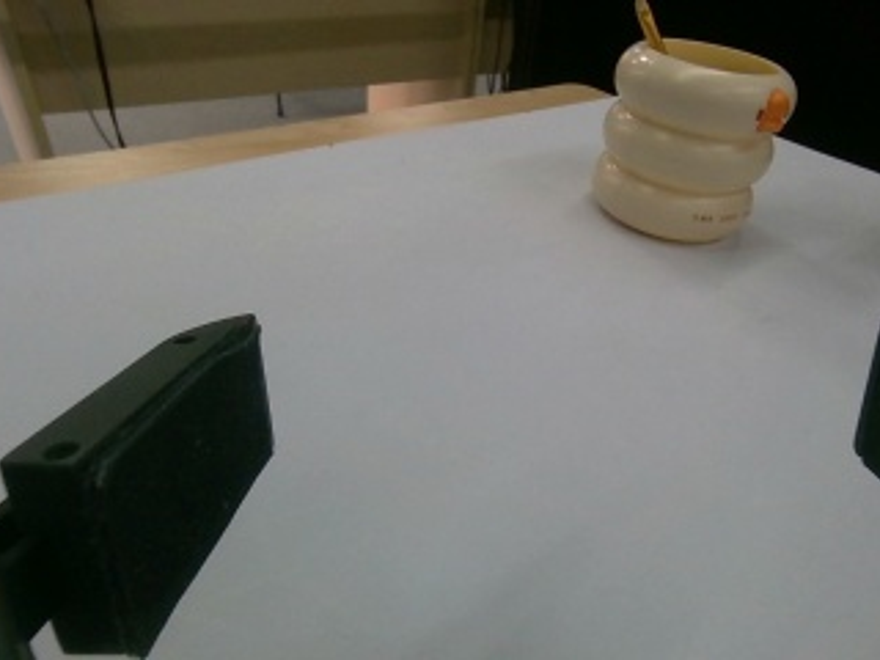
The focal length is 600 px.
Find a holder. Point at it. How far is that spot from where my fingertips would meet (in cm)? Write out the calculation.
Where the fingertips would meet: at (553, 340), depth ≈ 11.2 cm
Holder: at (688, 141), depth ≈ 32.8 cm
Ahead = object depth - fingertip depth = 32.8 - 11.2 = 21.6 cm
Right of the fingertips ≈ 9.4 cm
Down from the fingertips ≈ -10.6 cm
Total distance = sqrt(ahead^2 + right^2 + down^2) = sqrt(21.6^2 + 9.4^2 + (-10.6)^2) = 25.8 cm
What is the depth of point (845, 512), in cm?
21.5
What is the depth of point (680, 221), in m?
0.350
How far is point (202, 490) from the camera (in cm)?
7.5
